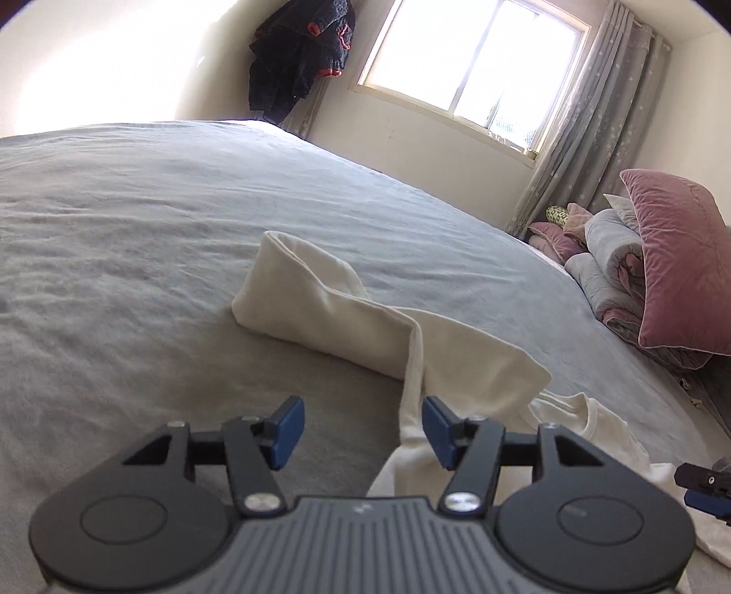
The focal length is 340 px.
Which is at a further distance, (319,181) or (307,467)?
(319,181)

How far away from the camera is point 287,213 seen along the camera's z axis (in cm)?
46.8

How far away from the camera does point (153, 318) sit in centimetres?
20.1

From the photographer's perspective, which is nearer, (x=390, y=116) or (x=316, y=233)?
(x=316, y=233)

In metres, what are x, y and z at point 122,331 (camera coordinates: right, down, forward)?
(-0.153, 0.006, 0.178)

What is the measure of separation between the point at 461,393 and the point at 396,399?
0.148 feet

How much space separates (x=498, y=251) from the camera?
33.91 inches

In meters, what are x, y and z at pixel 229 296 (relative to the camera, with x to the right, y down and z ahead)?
(-0.106, -0.020, 0.256)

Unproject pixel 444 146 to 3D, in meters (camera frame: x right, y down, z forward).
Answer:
(0.559, -1.201, 2.076)

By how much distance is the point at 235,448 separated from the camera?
0.267ft

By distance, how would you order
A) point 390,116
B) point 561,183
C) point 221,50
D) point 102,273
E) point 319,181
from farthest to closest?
point 390,116 → point 561,183 → point 221,50 → point 319,181 → point 102,273

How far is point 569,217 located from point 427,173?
40.46 inches

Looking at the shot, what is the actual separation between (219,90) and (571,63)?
242.9 centimetres

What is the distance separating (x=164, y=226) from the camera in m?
0.30

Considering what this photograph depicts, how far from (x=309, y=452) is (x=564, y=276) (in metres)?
1.20

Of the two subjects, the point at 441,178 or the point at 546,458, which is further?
the point at 441,178

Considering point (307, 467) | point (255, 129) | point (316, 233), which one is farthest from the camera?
point (255, 129)

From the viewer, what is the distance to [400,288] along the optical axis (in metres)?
0.40

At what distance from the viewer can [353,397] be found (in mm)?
219

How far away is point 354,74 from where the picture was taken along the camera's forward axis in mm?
1958

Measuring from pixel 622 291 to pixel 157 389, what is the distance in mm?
1029

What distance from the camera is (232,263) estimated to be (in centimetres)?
29.9

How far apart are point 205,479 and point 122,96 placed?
179.9 cm
